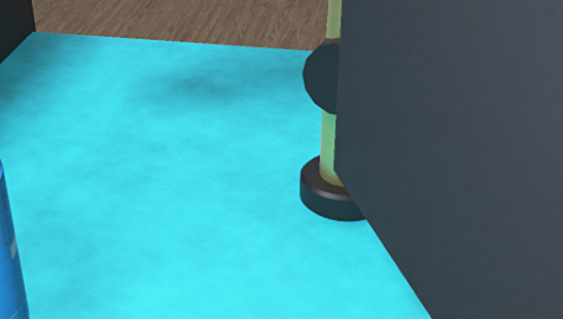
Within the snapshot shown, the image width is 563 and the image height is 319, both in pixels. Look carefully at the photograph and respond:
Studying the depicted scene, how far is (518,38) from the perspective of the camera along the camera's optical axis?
1.744 feet

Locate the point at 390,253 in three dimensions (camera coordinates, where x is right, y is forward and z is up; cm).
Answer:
(9.8, 79.0, -8.5)

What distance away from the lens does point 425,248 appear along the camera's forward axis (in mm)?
710

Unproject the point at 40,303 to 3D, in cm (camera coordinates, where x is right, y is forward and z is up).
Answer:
(-23.9, 87.1, -14.3)

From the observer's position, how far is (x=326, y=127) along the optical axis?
97.8cm

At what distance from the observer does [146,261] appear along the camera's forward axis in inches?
36.67

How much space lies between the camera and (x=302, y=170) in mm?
1035

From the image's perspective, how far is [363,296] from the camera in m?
0.89

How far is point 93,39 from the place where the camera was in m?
1.45

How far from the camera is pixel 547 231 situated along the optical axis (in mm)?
527

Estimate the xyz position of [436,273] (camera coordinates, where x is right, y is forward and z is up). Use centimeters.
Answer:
(12.3, 69.4, -9.0)

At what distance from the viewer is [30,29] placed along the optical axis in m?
1.47
